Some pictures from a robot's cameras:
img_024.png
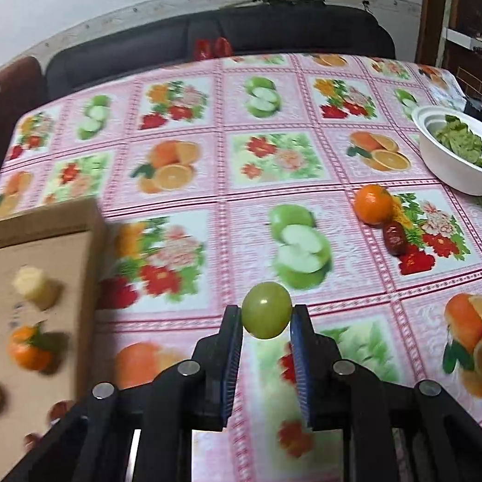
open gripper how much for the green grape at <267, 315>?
Roughly 2.1 centimeters.
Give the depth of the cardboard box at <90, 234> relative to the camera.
Somewhere near 19.8 centimeters.
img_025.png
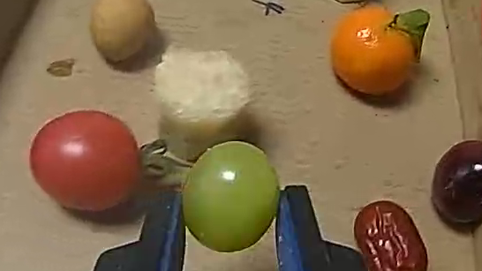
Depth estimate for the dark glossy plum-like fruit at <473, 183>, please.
Depth: 17.3 centimeters.
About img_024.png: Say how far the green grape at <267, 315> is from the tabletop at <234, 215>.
Close to 15.3 centimeters.
